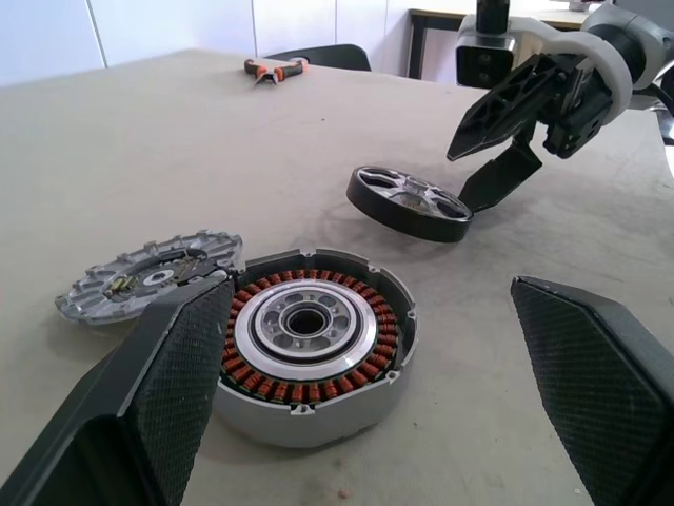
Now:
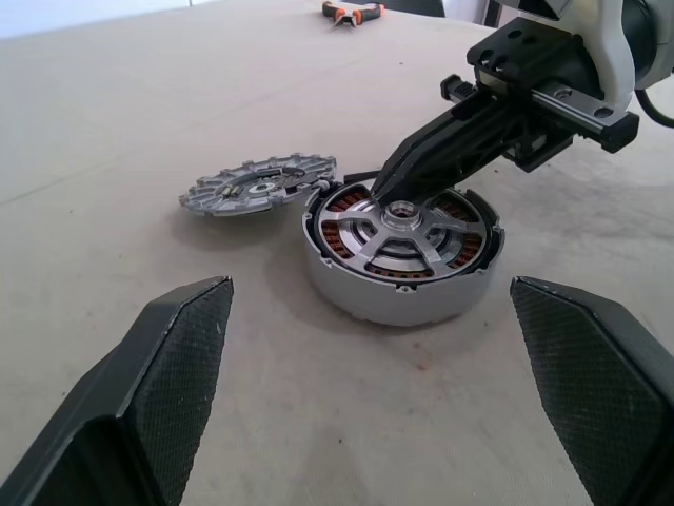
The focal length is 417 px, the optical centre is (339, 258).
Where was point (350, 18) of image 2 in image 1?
[271, 75]
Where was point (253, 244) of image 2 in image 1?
hidden
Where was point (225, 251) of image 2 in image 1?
hidden
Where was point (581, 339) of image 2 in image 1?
on the gripper
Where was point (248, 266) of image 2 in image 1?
hidden
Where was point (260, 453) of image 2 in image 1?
out of view
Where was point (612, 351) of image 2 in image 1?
on the gripper
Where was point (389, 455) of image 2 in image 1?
out of view
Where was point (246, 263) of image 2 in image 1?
hidden
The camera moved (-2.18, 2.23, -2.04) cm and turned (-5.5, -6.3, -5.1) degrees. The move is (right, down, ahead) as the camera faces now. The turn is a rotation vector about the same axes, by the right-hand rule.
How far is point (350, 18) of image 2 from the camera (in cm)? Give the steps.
Match in image 1: (271, 75)
Lens distortion: small
Corrected for the turn = (271, 75) rotated by (5.5, 6.3, 5.1) degrees = (334, 24)
Disparity in x = 334 − 350 = -16 px
Pixels from centre = 334 − 339 = -5 px
Depth = (focal length × move right − pixels from centre × move ahead) ÷ disparity = (417 × (-2.18) − (-5) × (-2.04)) ÷ (-16) = (-909.06 − 10.2) ÷ (-16) = -919.26 ÷ (-16) = 57.5 cm
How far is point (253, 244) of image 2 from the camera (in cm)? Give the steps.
Match in image 1: hidden, so can't triangulate
Depth by eye ≈ 21.9 cm
